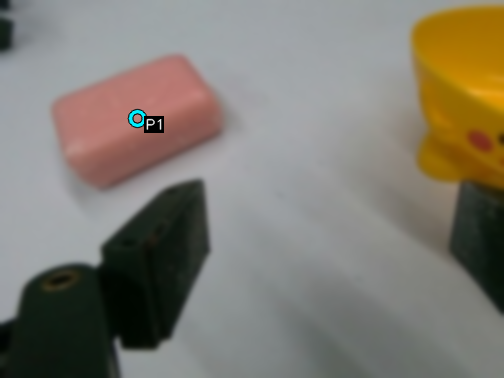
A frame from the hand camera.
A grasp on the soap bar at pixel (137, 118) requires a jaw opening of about 73 mm.
